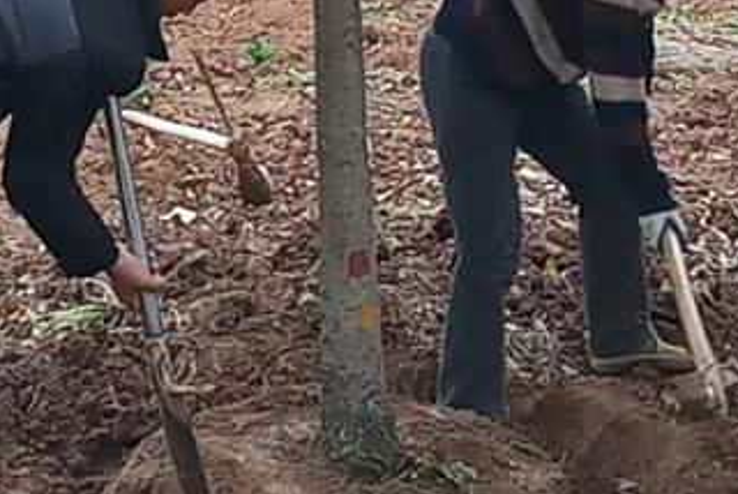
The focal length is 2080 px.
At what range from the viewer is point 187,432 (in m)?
3.84

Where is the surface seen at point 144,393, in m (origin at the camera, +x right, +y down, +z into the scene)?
(-0.53, 0.35, 4.95)

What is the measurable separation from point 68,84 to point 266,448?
1.20m

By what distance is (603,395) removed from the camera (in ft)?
15.7

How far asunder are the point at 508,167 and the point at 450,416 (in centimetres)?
55

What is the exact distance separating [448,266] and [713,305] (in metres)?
0.78

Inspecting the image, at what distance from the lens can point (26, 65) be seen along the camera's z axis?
3.28 metres

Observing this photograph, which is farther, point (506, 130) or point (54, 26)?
point (506, 130)

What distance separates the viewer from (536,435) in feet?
15.5

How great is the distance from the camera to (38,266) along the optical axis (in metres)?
6.02

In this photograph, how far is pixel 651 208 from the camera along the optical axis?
439 cm

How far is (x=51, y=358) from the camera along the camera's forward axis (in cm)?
522

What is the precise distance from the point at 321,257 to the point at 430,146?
325cm

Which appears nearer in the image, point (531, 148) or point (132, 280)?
point (132, 280)

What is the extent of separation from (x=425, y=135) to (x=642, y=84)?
3223 millimetres

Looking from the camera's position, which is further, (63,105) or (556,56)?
(556,56)

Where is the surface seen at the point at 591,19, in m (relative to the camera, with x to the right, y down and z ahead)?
(0.45, -0.46, 4.25)

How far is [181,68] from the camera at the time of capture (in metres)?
8.67

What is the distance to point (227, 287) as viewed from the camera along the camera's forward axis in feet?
18.9

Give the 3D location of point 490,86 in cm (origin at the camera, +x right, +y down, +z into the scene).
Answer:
(26, -34, 448)

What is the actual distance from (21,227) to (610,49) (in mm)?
2738

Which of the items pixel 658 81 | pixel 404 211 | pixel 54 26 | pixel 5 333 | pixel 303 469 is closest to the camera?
pixel 54 26

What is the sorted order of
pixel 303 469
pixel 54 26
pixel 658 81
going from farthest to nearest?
pixel 658 81 > pixel 303 469 > pixel 54 26
